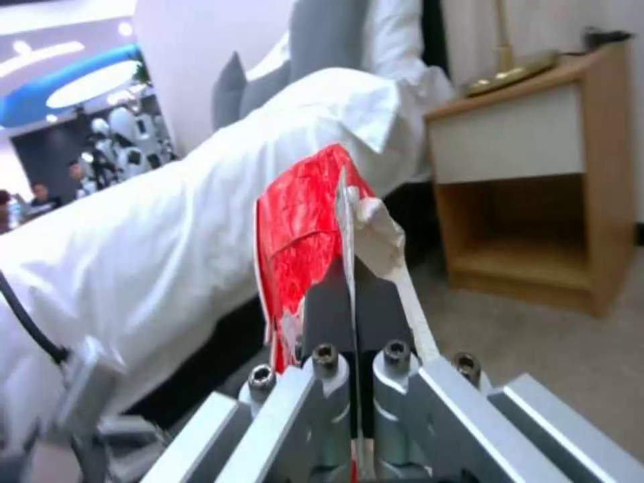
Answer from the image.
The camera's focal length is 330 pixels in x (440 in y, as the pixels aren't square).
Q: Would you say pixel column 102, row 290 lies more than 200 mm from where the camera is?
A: Yes.
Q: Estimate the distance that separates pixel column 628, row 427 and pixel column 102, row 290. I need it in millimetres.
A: 902 mm.
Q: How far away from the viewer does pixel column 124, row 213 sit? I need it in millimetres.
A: 574 mm.
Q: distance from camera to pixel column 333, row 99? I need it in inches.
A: 33.3 in.
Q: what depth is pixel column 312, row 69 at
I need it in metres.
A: 1.109 m.
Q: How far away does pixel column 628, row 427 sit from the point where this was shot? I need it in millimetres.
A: 564 mm.
